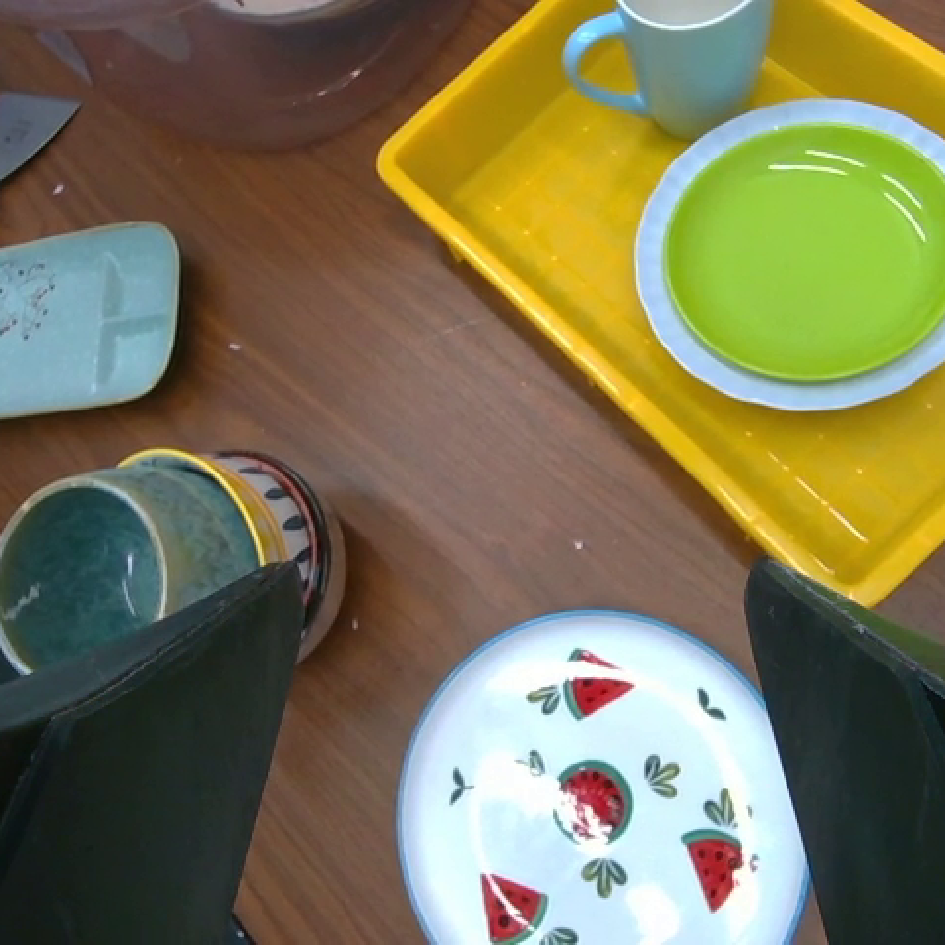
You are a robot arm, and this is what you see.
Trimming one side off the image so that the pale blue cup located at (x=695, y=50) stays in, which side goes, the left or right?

left

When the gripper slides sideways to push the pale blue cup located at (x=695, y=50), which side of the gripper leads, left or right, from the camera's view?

right

